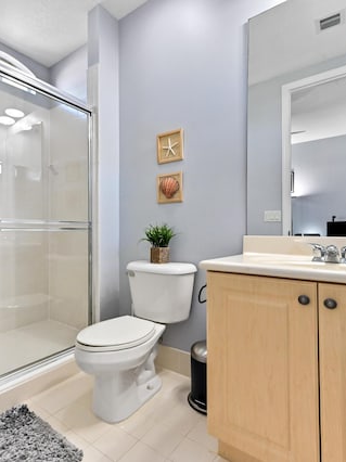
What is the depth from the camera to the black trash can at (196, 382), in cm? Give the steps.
Opposite edges: (197, 340), (196, 411)
True size across the line of sight ≈ 37.6 cm
Apparent size = √((197 − 196)² + (411 − 340)²) = 71 px
Focal length ≈ 280 px
Distance from the camera = focal length × true size / apparent size = 280 × 37.6 / 71 = 148.3 cm
